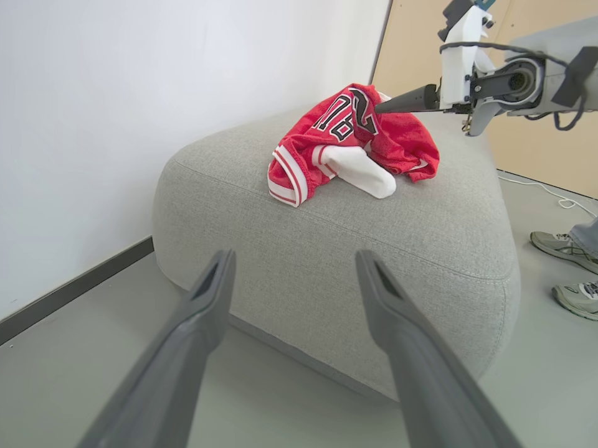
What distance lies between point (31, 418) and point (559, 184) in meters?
2.431

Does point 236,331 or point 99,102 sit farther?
point 236,331

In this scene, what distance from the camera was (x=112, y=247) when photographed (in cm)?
67.1

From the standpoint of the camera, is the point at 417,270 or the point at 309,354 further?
the point at 309,354

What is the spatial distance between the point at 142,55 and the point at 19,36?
19.5 centimetres

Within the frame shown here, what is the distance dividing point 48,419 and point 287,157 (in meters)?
0.533

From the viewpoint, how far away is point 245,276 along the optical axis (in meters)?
0.448

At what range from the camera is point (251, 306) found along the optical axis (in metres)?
0.470

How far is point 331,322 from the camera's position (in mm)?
407

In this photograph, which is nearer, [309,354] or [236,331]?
[309,354]

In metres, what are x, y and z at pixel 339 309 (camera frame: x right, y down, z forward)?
(0.053, 0.113, 0.391)

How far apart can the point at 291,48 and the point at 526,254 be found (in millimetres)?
1073

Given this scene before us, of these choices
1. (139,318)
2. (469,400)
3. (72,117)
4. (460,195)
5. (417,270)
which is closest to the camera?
(469,400)

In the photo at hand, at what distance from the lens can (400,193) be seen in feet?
1.359

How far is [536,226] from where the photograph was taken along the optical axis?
1.264 m

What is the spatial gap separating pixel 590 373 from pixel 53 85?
3.930ft

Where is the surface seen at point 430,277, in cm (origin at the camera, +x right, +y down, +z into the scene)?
(15.1, 6.2, 34.2)

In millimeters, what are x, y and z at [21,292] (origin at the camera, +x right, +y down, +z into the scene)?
(-502, 124, 525)

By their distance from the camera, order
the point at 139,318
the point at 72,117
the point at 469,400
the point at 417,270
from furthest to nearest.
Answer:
1. the point at 139,318
2. the point at 72,117
3. the point at 417,270
4. the point at 469,400

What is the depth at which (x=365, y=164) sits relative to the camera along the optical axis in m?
0.378

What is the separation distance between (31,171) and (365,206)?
52.3 cm

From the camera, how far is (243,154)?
1.535 ft

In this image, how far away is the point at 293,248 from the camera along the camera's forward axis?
1.300 ft
